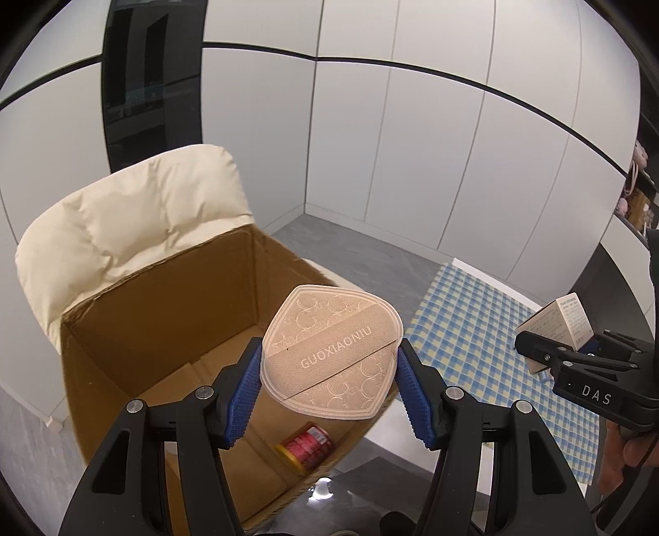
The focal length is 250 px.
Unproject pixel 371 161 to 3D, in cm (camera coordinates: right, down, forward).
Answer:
(23.7, -63.1, 125.7)

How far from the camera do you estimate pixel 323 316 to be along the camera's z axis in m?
0.114

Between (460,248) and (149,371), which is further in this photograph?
(460,248)

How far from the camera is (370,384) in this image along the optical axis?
0.099 metres

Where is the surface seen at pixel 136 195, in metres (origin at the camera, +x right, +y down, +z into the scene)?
(-0.353, -0.153, 0.351)

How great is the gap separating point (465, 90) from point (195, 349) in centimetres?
136.3

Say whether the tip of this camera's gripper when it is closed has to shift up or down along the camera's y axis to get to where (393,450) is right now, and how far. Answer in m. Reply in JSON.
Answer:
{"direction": "down", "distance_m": 0.201}

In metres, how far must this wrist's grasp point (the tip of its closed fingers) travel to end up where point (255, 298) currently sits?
0.313

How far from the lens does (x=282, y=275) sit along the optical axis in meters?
0.335

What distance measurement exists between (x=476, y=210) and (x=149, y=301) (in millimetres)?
1356

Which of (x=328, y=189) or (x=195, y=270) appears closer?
(x=195, y=270)

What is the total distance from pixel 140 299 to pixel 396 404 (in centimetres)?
37.8

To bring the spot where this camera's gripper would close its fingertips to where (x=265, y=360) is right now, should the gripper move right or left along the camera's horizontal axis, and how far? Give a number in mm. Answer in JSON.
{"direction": "left", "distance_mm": 27}

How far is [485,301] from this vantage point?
522 millimetres

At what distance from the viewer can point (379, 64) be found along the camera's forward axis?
911 millimetres

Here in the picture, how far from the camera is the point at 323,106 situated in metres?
1.178

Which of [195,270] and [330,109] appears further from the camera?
[330,109]

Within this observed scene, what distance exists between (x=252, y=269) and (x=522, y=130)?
1.267 meters

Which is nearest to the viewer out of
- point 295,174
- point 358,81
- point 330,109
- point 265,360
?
point 265,360

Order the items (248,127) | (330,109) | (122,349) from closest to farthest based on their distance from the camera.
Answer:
1. (122,349)
2. (248,127)
3. (330,109)

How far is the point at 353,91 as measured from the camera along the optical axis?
1.055 m

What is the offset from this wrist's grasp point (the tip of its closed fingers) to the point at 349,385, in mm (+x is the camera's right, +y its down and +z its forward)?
(9, 10, -32)

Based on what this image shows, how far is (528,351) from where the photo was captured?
0.140 metres

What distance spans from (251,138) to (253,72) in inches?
12.25

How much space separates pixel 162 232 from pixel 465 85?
4.248 ft

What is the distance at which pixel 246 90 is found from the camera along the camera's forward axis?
2.600ft

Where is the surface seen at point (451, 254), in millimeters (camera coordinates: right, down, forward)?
(703, -137, 1319)
